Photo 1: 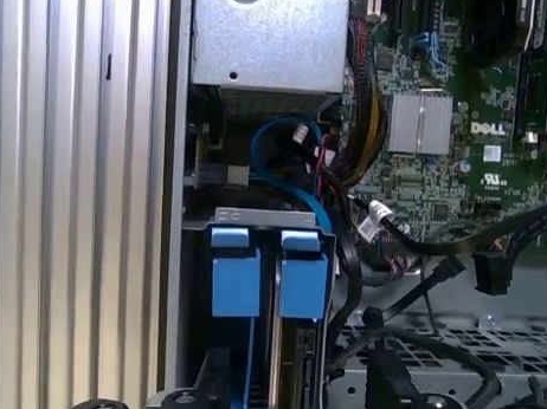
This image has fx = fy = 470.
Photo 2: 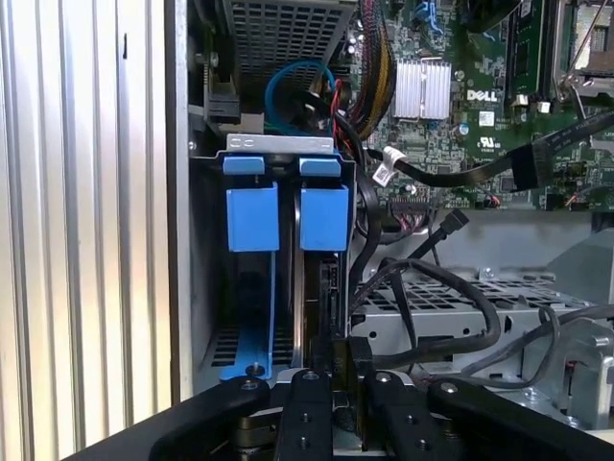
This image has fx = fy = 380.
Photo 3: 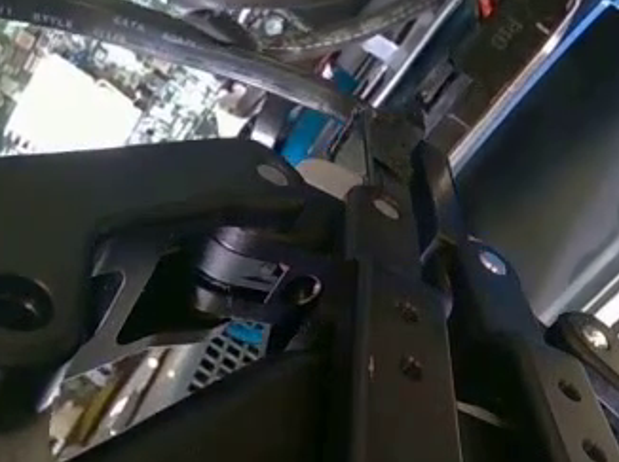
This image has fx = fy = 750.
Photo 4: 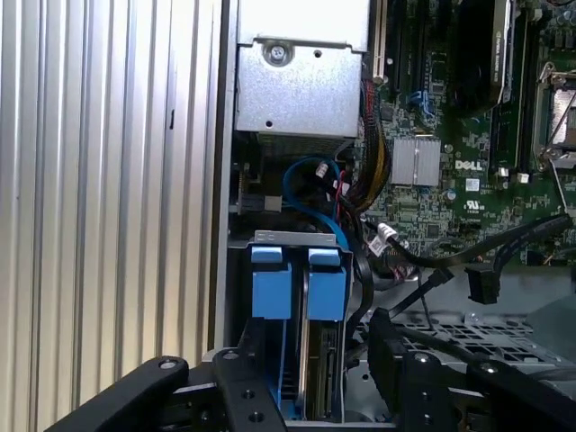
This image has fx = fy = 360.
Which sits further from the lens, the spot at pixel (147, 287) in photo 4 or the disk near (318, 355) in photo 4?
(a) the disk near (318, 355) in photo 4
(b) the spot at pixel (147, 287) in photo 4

b

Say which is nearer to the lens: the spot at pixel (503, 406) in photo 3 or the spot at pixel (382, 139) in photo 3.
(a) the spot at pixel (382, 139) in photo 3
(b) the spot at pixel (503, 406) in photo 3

b

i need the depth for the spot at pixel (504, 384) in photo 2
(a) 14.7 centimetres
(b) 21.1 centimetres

b

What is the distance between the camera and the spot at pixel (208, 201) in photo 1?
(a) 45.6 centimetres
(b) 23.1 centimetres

b

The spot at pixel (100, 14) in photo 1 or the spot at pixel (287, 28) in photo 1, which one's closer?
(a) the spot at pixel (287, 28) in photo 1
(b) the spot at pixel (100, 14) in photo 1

a

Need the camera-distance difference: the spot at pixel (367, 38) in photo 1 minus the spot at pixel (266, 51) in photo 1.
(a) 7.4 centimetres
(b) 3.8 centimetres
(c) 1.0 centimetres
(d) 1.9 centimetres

a

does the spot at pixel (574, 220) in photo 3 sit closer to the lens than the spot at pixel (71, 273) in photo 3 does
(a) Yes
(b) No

b

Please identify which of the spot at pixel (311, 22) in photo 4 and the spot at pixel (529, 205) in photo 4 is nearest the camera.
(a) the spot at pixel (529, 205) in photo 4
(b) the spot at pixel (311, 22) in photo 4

b

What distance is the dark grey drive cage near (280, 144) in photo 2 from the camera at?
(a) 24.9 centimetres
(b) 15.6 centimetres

b

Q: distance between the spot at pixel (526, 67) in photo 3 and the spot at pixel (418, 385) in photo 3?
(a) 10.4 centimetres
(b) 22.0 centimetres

a

